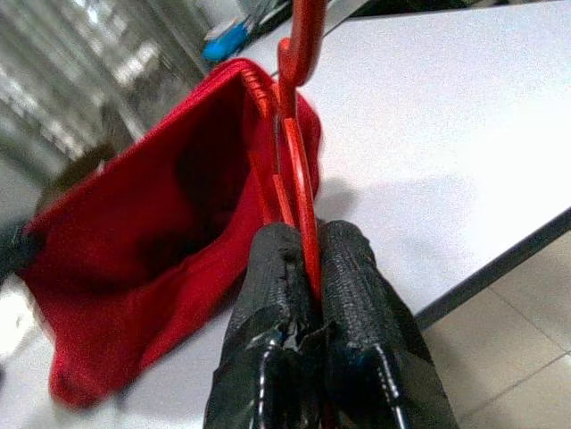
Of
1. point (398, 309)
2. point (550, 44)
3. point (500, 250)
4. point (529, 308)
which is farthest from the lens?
point (529, 308)

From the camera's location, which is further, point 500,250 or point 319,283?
point 500,250

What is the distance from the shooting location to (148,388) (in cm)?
27.2

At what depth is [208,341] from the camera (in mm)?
268

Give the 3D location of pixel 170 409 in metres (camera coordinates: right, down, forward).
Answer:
(-0.078, 0.135, 0.245)

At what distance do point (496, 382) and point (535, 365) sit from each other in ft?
0.284

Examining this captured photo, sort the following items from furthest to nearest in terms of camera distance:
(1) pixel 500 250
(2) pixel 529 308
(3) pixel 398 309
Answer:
1. (2) pixel 529 308
2. (1) pixel 500 250
3. (3) pixel 398 309

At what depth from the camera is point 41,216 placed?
209 millimetres

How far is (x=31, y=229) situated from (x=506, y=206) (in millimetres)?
277

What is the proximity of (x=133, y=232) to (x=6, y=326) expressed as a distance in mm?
419

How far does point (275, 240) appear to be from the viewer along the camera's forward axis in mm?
78

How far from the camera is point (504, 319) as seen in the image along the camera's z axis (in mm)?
826

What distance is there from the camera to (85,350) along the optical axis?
256mm

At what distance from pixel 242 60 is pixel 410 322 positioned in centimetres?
17.9

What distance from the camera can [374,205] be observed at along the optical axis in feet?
0.917

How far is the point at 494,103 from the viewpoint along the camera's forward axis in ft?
0.944

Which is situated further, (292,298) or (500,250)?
(500,250)

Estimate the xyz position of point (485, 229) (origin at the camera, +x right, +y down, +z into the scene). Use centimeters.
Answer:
(11.7, 1.1, 21.1)

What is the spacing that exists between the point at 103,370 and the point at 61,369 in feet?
0.216

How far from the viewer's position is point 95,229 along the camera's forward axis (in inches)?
9.37

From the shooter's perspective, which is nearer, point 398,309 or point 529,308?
point 398,309

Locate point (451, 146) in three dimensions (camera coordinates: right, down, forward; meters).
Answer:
(0.128, -0.050, 0.279)

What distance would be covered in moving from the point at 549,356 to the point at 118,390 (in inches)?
32.98
